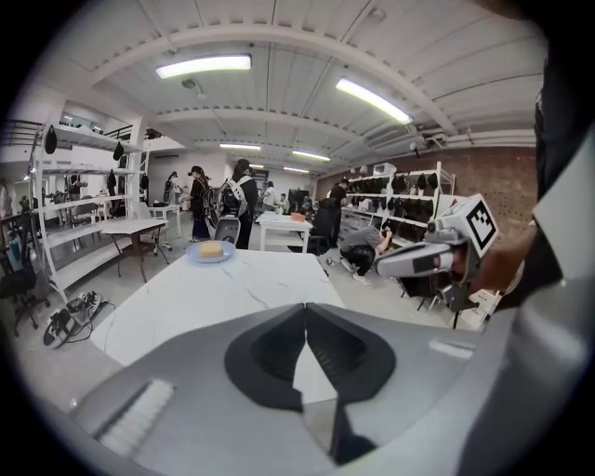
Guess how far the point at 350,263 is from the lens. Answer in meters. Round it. 2.32
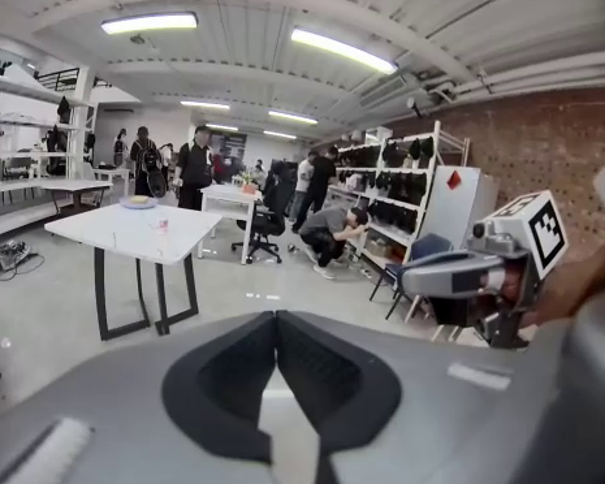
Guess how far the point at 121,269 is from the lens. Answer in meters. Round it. 1.37
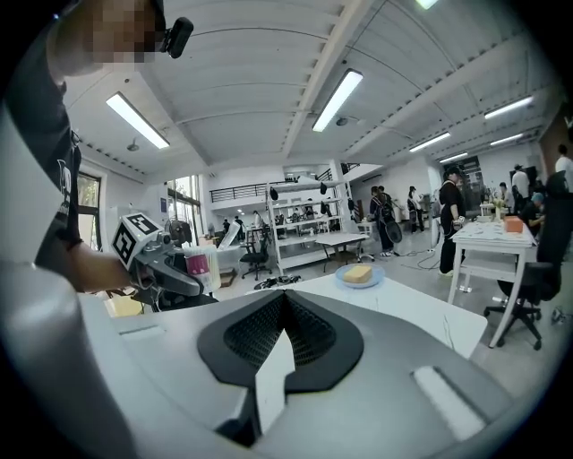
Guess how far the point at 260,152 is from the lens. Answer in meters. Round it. 3.15
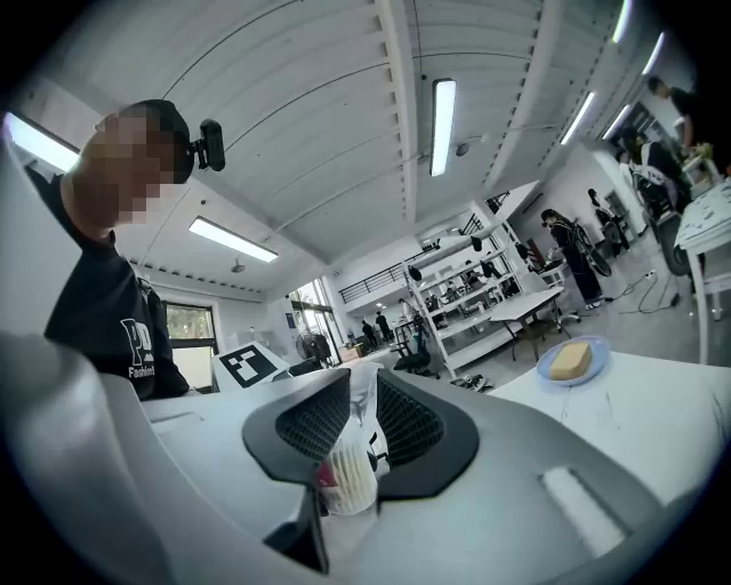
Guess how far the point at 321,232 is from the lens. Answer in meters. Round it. 2.79
